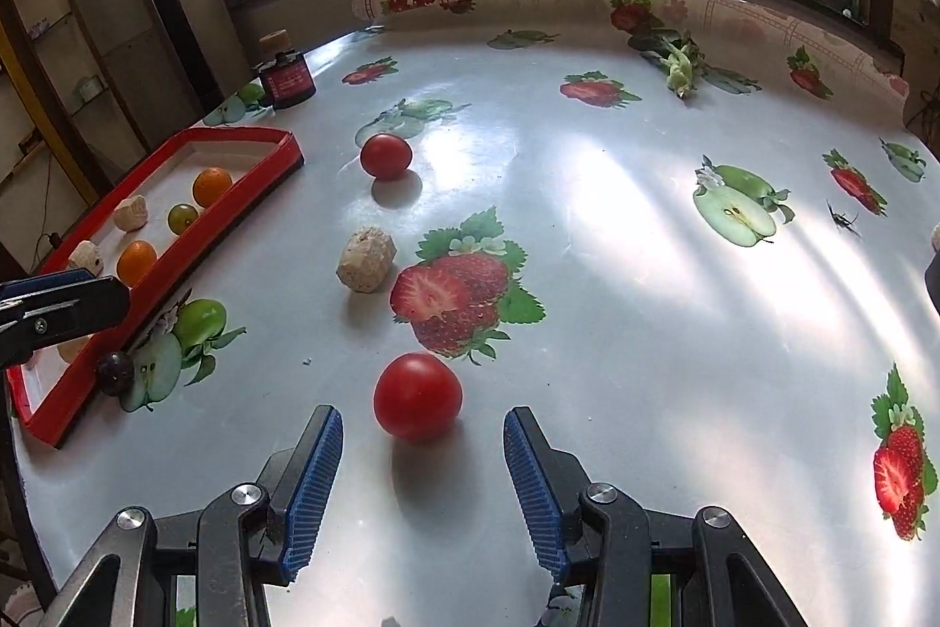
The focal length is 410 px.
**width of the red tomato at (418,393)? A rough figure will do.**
~3cm

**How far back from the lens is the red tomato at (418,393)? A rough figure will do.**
~14cm

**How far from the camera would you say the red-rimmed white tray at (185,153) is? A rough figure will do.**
~39cm

